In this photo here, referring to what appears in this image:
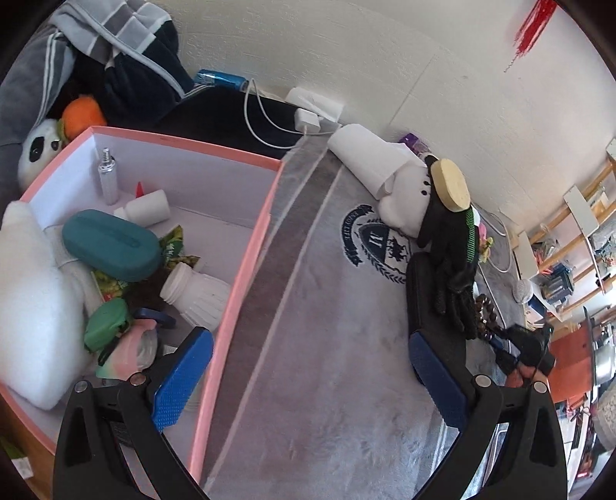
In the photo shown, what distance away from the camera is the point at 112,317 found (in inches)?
6.49

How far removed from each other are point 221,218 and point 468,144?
2.220 feet

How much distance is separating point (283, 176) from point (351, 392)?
360mm

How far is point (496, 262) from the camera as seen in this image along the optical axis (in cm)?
50.4

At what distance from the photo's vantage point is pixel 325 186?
16.70 inches

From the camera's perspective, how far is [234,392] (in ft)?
0.747

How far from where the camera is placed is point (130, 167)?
0.820 feet

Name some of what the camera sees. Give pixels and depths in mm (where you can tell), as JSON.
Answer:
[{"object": "wooden disc", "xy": [451, 189], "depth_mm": 336}, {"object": "teal case", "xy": [112, 246], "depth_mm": 193}, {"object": "black glove", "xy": [451, 269], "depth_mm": 351}, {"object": "brown bead bracelet", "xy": [485, 312]}, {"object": "pink box", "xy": [246, 246]}, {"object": "grey blanket", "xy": [327, 346], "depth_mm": 287}]

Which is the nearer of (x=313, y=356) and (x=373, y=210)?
(x=313, y=356)

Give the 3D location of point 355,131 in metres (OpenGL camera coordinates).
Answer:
(0.101, 0.271, -0.444)

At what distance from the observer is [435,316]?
321 millimetres

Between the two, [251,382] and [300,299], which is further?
[300,299]

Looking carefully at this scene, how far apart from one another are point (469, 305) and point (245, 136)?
20.80 inches

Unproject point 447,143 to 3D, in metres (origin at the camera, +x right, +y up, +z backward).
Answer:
(0.401, 0.337, -0.541)

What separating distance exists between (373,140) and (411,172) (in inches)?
4.38

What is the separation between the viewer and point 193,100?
1.454 feet

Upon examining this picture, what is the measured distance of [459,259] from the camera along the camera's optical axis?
343mm
